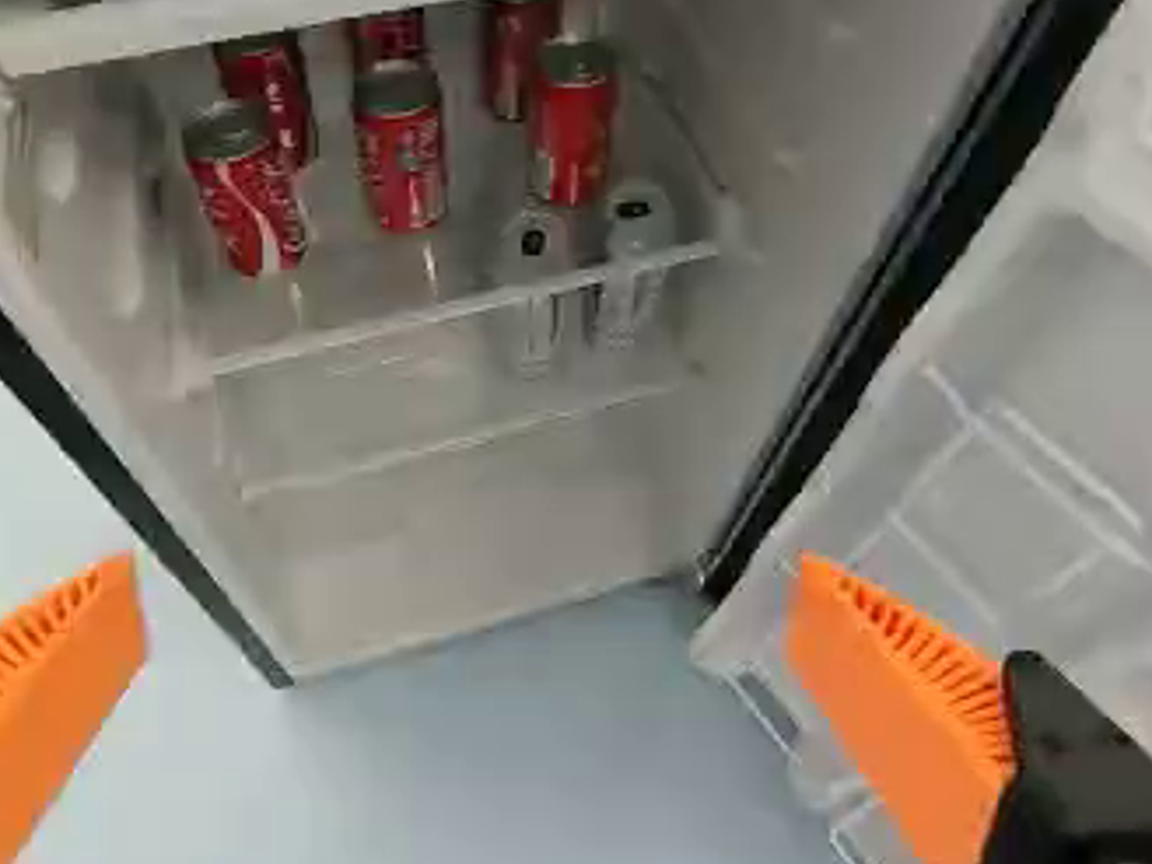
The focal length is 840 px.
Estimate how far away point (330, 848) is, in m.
0.718
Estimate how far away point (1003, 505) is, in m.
0.372
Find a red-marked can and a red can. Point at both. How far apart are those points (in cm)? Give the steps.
Red-marked can: pixel (519, 19), depth ≈ 56.5 cm
Red can: pixel (393, 99), depth ≈ 50.5 cm
Difference in the image plane ≈ 11.0 cm
Depth difference = 56.5 - 50.5 = 6.0 cm
Total distance = √(difference in the image plane² + depth difference²) = √(11.0² + 6.0²) = 12.5 cm
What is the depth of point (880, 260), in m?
0.469
